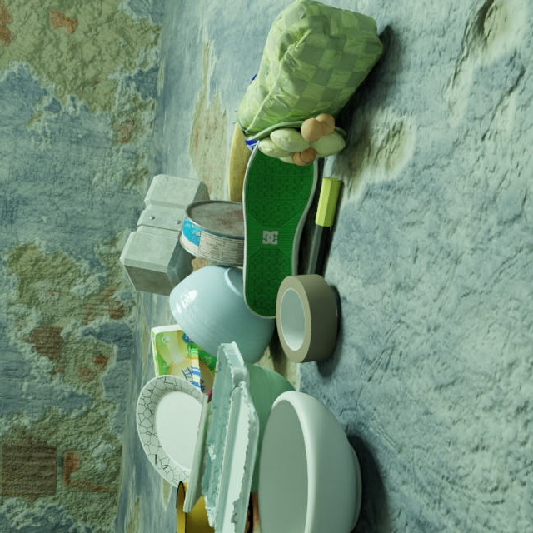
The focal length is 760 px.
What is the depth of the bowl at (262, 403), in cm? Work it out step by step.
Edge pixels: (249, 363), (255, 492)
Real size ≈ 14.9 cm
Size in the image = √((255 - 249)² + (492 - 363)²) = 129 px
Distance from the camera = focal length × real size / size in the image = 760 × 14.9 / 129 = 87.8 cm
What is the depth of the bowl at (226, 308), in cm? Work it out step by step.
Edge pixels: (195, 270), (255, 362)
Real size ≈ 14.4 cm
Size in the image = √((255 - 195)² + (362 - 270)²) = 110 px
Distance from the camera = focal length × real size / size in the image = 760 × 14.4 / 110 = 99.5 cm
